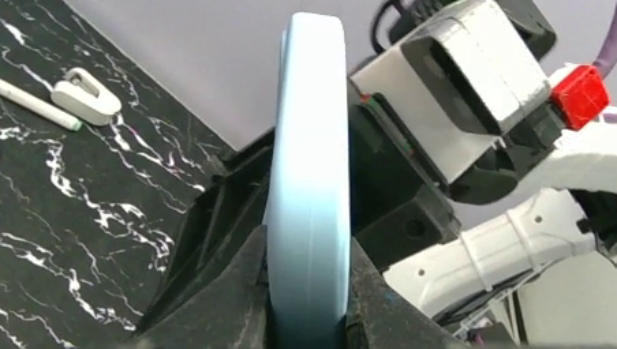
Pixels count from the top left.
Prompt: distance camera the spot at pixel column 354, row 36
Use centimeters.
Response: 74.4 centimeters

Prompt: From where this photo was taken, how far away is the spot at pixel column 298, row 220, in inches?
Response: 3.6 inches

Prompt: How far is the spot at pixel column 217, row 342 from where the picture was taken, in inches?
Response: 3.1 inches

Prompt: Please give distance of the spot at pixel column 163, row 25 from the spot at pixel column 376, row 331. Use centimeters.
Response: 75.2 centimeters

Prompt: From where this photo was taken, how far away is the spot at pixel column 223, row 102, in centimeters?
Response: 81.8 centimeters

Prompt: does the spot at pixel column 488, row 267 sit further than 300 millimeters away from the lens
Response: yes

